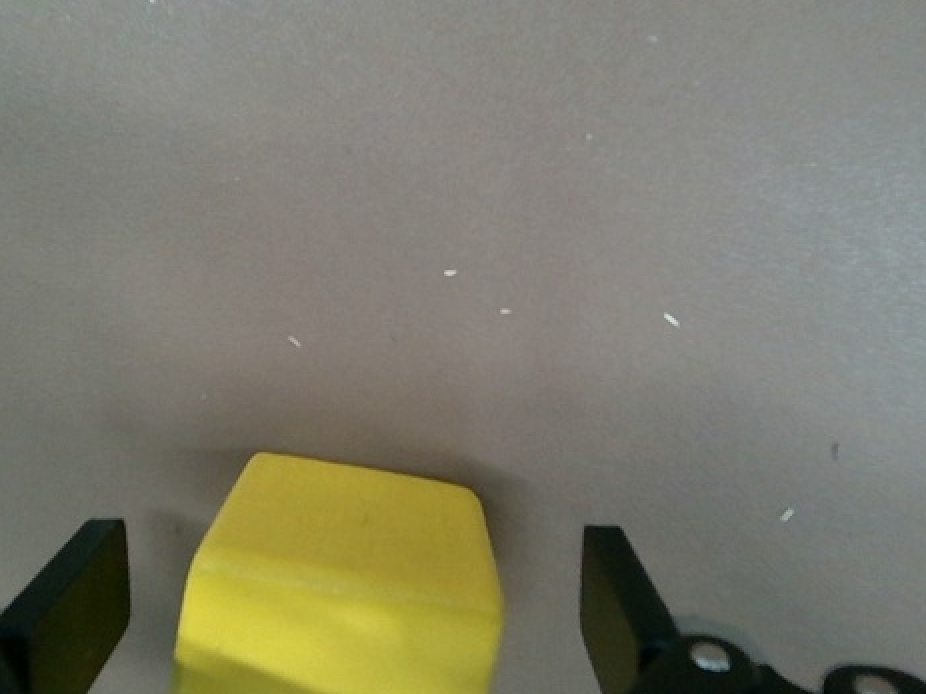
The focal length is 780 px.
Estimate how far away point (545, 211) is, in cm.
16.0
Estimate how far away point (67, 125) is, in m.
0.157
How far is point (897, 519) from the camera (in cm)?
16.8
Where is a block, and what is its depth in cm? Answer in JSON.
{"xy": [343, 601], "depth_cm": 11.1}
